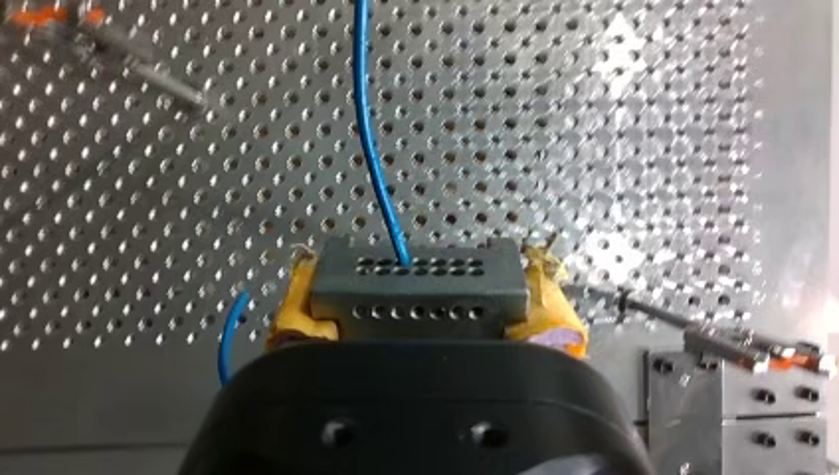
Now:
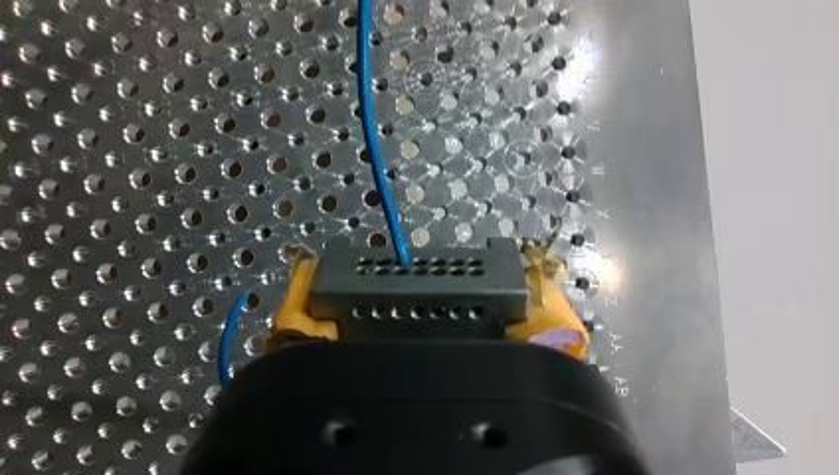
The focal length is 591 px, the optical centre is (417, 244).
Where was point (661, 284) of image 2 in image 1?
[792, 200]
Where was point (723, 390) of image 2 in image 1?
[824, 277]
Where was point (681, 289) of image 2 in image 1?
[805, 205]
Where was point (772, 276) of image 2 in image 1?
out of view
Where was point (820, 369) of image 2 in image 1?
out of view
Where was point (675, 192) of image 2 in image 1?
[808, 138]
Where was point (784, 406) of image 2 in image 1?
out of view
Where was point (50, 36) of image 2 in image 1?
out of view
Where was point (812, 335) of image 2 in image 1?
out of view
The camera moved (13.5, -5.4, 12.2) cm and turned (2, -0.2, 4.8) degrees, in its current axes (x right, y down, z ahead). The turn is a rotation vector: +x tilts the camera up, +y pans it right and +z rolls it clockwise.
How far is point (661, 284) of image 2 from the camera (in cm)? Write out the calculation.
Match in image 1: (792, 200)
Lens distortion: small
Without the rotation = (792, 200) rotated by (-2, 0.2, -4.8) degrees = (790, 189)
Parallax in x = 790 - 661 = 129 px
Pixels from centre = 790 - 417 = 373 px
Depth = (focal length * move right - pixels from centre * move ahead) / parallax = (591 * 13.5 - 373 * 12.2) / 129 = (7978.5 - 4550.6) / 129 = 3427.9 / 129 = 26.6 cm
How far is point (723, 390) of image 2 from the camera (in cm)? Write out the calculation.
Match in image 1: (824, 277)
Lens distortion: small
Without the rotation = (824, 277) rotated by (-2, 0.2, -4.8) degrees = (830, 263)
Parallax in y = 263 - 390 = -127 px
Pixels from centre = 263 - 244 = 19 px
Depth = (focal length * move down - pixels from centre * move ahead) / parallax = (591 * (-5.4) - 19 * 12.2) / (-127) = (-3191.4 - 231.8) / (-127) = -3423.2 / (-127) = 27.0 cm
